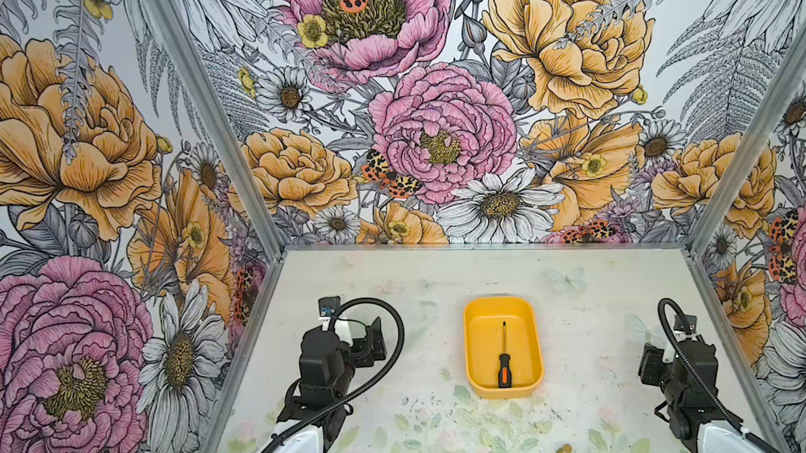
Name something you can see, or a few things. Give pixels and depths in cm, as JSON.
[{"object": "screwdriver with orange-black handle", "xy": [505, 380], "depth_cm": 94.1}, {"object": "yellow plastic bin", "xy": [485, 315], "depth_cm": 109.1}]
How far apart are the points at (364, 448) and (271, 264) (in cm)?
65.4
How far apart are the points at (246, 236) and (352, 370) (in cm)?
59.4
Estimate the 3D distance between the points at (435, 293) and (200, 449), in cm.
61.5
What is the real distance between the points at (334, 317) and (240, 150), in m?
0.582
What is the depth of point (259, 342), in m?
1.052
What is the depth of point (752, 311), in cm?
104.9
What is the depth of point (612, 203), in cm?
117.7
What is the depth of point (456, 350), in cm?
103.4
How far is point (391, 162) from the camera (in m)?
1.071
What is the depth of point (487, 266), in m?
1.208
